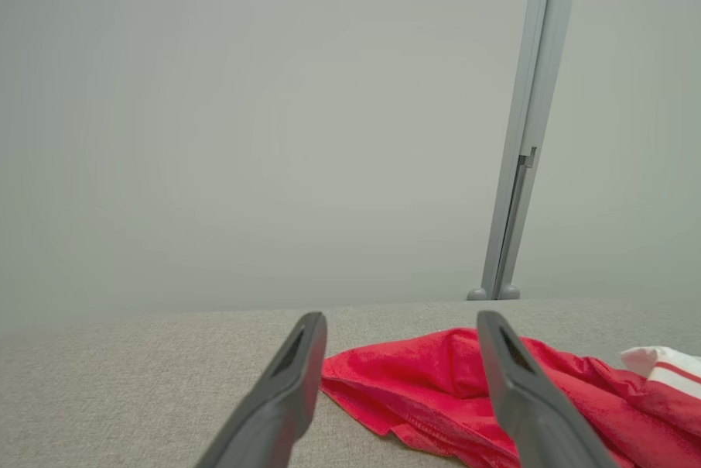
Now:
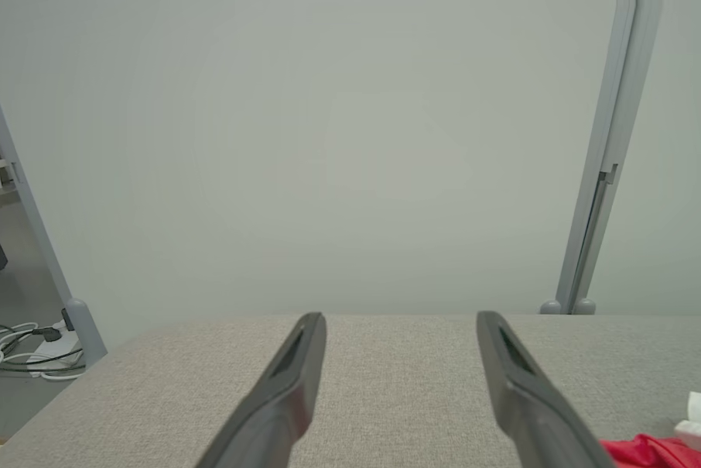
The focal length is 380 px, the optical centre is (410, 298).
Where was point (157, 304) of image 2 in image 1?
[23, 308]
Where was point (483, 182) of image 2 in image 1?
[401, 163]
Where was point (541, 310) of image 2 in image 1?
[467, 297]
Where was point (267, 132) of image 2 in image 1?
[148, 99]
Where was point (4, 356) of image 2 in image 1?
out of view
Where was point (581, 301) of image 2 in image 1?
[506, 287]
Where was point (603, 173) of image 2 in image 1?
[522, 157]
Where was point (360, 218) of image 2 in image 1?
[267, 201]
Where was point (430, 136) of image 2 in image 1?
[341, 111]
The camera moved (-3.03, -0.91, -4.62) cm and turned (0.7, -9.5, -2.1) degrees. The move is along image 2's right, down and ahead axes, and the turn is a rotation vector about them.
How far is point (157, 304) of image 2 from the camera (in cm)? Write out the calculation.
In image 1: (23, 308)
Lens distortion: too large to triangulate
Estimated depth ≈ 75.0 cm
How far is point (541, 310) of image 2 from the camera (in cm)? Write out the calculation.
In image 1: (467, 297)
Lens distortion: small
With the camera's turn undone = (467, 297) rotated by (-0.7, 9.5, 2.1) degrees = (534, 305)
Parallax in x = 534 - 541 = -7 px, too small to triangulate
Estimated depth ≈ 77.6 cm
